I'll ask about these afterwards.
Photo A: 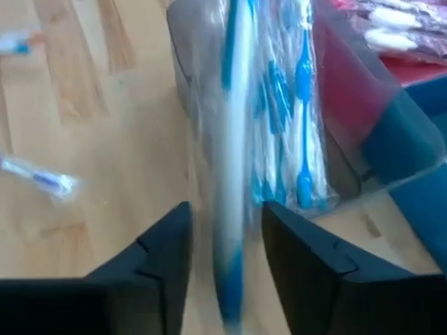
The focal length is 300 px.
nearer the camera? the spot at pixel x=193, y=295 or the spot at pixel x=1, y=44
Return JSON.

{"value": "spot at pixel x=193, y=295"}

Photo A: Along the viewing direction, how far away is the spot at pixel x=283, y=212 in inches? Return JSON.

{"value_in": 3.7}

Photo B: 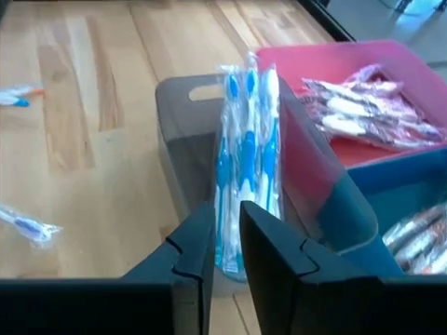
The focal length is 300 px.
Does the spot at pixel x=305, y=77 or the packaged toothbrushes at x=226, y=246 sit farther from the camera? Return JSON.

{"value": "spot at pixel x=305, y=77"}

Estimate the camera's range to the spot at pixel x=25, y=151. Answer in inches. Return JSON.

{"value_in": 11.6}

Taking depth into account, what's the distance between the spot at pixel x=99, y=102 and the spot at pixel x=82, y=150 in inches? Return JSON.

{"value_in": 2.9}

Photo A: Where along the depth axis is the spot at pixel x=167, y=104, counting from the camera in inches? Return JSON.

{"value_in": 11.4}

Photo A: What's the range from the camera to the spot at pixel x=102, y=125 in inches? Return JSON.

{"value_in": 10.6}

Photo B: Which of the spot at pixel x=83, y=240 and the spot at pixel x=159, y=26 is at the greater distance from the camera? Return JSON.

{"value": "spot at pixel x=159, y=26"}

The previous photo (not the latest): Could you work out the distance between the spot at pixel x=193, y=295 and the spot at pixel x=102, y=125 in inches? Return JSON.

{"value_in": 6.5}

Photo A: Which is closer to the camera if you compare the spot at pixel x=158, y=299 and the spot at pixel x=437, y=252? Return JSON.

{"value": "spot at pixel x=158, y=299"}

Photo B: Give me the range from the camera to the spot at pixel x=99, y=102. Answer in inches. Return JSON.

{"value_in": 14.0}

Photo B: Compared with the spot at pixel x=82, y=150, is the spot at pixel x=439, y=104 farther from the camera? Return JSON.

{"value": true}

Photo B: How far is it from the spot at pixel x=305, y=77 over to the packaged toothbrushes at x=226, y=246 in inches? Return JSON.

{"value_in": 11.3}

